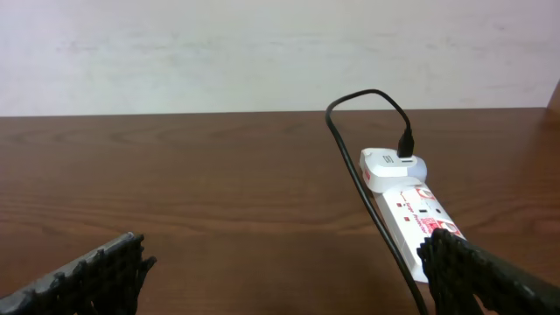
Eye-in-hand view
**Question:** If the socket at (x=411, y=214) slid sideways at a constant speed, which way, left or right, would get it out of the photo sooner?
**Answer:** right

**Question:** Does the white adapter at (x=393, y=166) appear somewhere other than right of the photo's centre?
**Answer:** no

